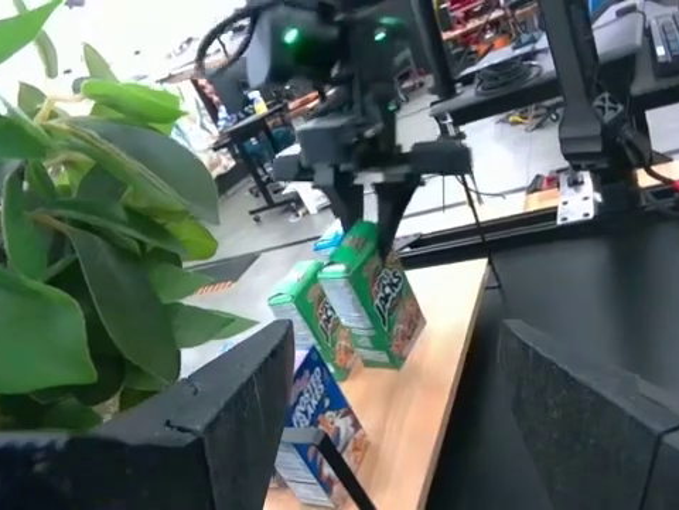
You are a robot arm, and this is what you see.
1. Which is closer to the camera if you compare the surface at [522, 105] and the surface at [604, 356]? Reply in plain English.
Of the surface at [522, 105] and the surface at [604, 356], the one in front from the camera's view is the surface at [604, 356].
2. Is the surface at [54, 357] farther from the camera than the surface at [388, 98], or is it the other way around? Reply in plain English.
Comparing the surface at [54, 357] with the surface at [388, 98], the object at greater depth is the surface at [388, 98].
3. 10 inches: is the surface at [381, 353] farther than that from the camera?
Yes
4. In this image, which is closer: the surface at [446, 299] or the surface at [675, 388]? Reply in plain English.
Of the two, the surface at [446, 299] and the surface at [675, 388], the one nearest the camera is the surface at [675, 388].
